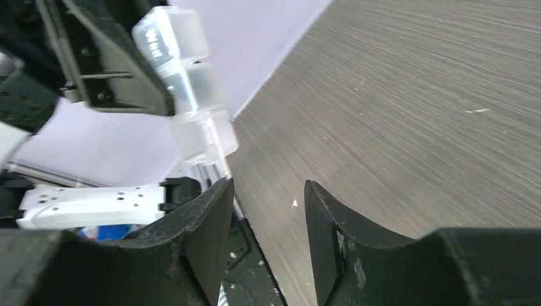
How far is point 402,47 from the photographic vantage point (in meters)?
0.458

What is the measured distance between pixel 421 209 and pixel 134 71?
34.7 cm

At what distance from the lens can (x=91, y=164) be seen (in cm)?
71.1

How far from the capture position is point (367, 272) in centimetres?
5.3

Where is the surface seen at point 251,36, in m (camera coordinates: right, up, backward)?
(-0.051, 0.294, -0.683)

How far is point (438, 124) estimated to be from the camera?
371mm

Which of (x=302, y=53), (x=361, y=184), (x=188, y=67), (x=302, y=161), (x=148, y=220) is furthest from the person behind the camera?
(x=302, y=53)

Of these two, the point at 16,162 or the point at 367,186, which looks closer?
the point at 367,186

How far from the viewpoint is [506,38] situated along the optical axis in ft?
1.172

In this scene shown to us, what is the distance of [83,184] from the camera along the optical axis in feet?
2.376

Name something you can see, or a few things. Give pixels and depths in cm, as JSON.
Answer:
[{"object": "box", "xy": [189, 95], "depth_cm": 14.7}]

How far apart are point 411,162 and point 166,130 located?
607 mm

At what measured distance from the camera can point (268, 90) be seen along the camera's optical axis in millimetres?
663

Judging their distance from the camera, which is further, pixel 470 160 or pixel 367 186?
pixel 367 186

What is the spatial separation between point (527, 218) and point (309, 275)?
0.268 m

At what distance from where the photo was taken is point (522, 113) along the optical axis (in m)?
0.315

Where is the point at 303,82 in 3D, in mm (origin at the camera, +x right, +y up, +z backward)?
(67, 154, -592)

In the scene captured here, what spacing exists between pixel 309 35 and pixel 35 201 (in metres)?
0.607
